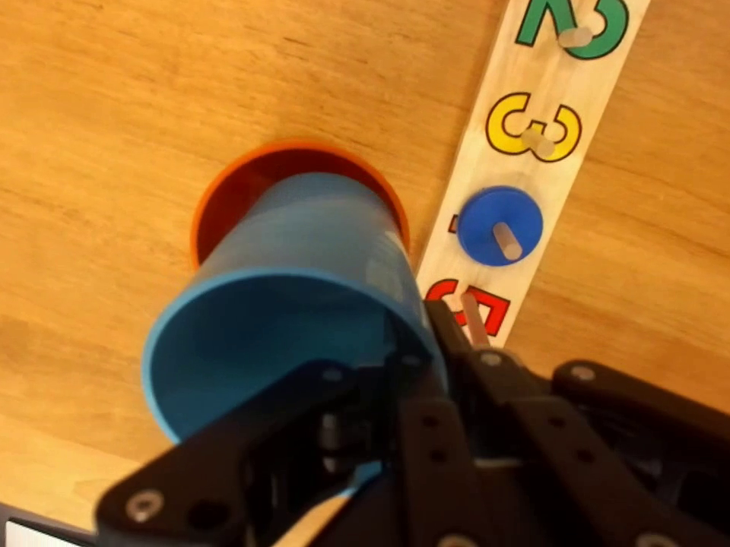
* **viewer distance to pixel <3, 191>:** 28.5 cm
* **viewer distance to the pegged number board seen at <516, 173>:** 26.3 cm
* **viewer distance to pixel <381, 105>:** 26.3 cm
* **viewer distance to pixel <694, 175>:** 27.0 cm
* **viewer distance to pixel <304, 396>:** 11.0 cm
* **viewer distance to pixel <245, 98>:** 26.4 cm
